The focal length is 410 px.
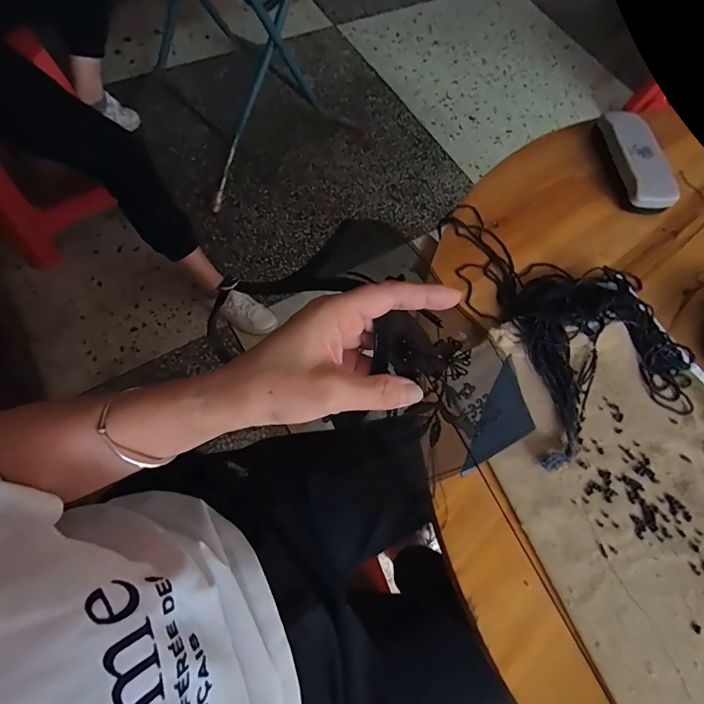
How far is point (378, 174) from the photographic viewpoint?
1501 millimetres

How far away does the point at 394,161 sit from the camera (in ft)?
5.01

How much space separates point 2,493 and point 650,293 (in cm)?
63.3

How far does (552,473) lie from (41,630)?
1.250 ft

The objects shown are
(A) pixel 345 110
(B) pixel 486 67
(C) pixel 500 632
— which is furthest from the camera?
(B) pixel 486 67

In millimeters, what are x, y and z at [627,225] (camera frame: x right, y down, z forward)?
(359, -165, 528)

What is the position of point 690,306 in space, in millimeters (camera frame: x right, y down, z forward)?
(407, -55, 488)

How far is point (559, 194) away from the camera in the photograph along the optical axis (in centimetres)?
54.0

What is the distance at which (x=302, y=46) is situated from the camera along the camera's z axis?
1724 mm

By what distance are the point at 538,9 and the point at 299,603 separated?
2673 millimetres

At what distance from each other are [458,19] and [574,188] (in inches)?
74.67

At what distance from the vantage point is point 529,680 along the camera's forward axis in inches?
12.72

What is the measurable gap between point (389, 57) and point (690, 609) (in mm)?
2039

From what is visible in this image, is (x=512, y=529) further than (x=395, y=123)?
No

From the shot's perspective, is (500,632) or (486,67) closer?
(500,632)

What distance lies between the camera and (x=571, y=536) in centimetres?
36.2

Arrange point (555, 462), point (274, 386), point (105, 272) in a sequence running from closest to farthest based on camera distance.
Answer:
point (274, 386) → point (555, 462) → point (105, 272)

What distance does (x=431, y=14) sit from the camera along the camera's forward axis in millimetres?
1898

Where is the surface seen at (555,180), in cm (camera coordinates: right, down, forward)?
(27.4, -23.2, 54.8)

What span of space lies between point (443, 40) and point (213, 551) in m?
2.21

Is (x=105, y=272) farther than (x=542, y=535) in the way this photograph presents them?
Yes

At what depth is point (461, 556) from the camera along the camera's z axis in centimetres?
35.2

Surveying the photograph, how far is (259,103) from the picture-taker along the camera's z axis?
4.994ft
